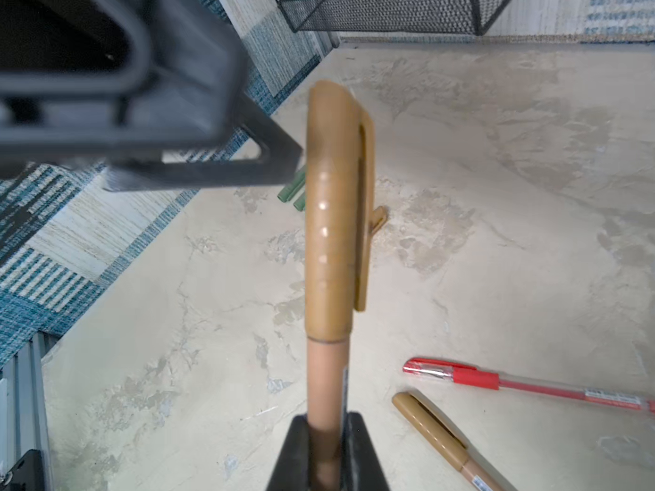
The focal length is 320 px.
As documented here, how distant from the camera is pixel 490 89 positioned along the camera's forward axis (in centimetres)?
38.2

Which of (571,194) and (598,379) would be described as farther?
(571,194)

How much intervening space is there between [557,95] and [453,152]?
0.374ft

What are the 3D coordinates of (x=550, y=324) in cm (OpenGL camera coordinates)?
(16.0, -5.3, -22.7)

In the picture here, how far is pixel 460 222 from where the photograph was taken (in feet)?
0.99

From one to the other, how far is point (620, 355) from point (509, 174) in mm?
167

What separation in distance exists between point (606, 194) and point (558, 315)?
0.11 meters

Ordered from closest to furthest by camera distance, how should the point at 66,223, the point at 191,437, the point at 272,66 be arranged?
the point at 191,437
the point at 66,223
the point at 272,66

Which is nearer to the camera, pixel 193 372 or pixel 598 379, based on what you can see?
pixel 598 379

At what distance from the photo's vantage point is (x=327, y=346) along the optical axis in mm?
79

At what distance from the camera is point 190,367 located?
348 mm

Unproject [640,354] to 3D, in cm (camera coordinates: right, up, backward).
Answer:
(19.6, -6.4, -19.9)

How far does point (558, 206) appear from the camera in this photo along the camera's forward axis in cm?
27.1

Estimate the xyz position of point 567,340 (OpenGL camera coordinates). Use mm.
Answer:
(165, -62, -218)

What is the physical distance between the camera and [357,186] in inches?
3.08

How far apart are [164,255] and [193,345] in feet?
0.60

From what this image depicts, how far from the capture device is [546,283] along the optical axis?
24.4 centimetres

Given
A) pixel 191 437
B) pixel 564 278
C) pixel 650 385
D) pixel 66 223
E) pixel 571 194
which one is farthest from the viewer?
pixel 66 223

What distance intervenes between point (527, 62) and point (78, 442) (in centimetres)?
66.5

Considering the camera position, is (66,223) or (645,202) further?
(66,223)

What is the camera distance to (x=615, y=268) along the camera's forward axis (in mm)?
230

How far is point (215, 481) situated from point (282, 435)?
0.231ft

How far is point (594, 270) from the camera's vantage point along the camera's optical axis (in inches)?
9.24
